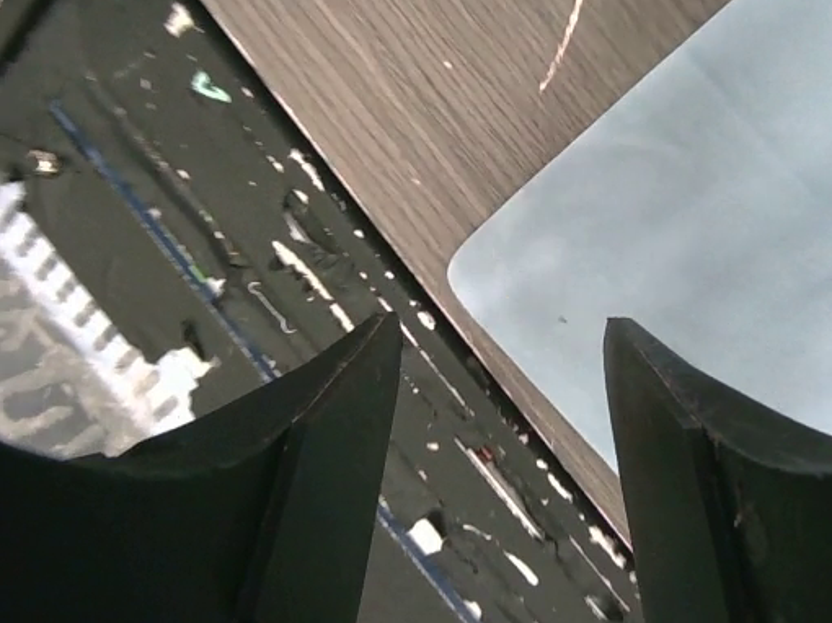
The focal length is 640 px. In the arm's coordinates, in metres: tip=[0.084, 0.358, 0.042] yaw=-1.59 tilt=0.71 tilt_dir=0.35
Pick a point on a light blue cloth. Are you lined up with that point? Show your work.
Light blue cloth: at (806, 201)
Spot straight below the gripper: (534, 295)
Offset right in the image ≈ 0.066 m
Offset up in the image ≈ 0.029 m
Image right, in the arm's axes = (cos(yaw), sin(yaw)) = (cos(-1.59), sin(-1.59)) = (-0.019, -1.000)
Image up, in the arm's axes = (-sin(yaw), cos(yaw)) = (1.000, -0.019)
Move = offset right * image right + offset up * image up = 0.066 * (-0.019, -1.000) + 0.029 * (1.000, -0.019) = (0.028, -0.067) m
New position = tip + move = (0.084, 0.358) + (0.028, -0.067) = (0.112, 0.291) m
Length of the move = sqrt(0.028^2 + (-0.067)^2) = 0.073 m
Lined up (within 0.02 m)? 0.073 >= 0.02, so no
